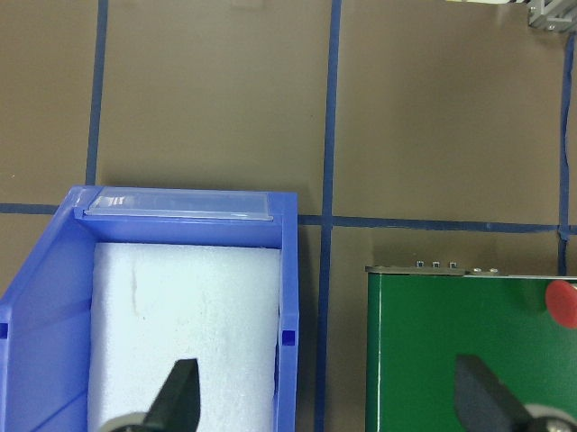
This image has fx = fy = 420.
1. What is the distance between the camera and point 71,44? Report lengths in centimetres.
Maybe 42.6 cm.
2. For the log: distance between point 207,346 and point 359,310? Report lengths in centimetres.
Just about 15.2 cm.
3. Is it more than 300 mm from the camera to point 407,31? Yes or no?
yes
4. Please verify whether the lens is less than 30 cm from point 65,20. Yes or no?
no
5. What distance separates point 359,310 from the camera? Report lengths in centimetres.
42.1 cm, roughly.
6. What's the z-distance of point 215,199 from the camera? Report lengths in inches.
Point 215,199 sits about 14.6 in away.
